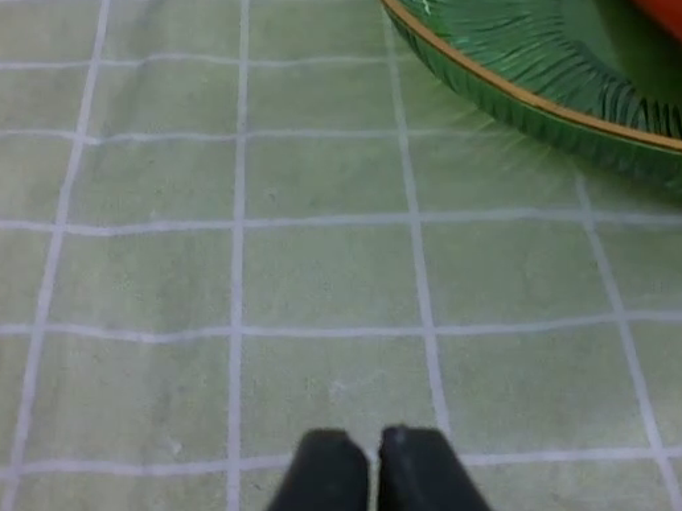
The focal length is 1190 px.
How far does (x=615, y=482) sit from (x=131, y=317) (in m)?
0.121

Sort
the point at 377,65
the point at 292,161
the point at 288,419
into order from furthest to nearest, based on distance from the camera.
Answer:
the point at 377,65 → the point at 292,161 → the point at 288,419

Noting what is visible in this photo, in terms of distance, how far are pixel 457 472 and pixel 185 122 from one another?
260mm

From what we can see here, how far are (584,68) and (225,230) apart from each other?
0.135 meters

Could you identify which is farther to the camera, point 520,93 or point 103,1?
point 103,1

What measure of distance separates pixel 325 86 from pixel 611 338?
0.416ft

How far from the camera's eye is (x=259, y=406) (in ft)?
0.902

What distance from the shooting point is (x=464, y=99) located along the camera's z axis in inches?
14.24

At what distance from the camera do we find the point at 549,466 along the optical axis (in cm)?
26.4

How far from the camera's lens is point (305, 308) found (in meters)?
0.297

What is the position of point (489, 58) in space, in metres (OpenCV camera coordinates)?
(0.047, -0.063, 0.377)

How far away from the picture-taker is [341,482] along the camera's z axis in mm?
102

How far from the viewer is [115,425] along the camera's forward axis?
10.63 inches

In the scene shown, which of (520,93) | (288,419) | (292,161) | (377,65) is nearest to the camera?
(288,419)

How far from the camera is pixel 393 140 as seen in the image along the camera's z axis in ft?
1.140

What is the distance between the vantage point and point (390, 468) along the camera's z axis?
10.5 centimetres

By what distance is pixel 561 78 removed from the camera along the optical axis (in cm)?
37.2

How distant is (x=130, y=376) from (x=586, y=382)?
0.351ft

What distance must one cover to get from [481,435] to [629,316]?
0.181ft

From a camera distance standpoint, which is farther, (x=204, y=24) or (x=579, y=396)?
(x=204, y=24)

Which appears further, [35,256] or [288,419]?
[35,256]

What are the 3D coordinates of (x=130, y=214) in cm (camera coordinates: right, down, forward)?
(-5.7, -1.1, 32.1)

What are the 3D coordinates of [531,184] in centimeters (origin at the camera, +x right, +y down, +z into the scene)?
(5.4, -2.0, 33.3)
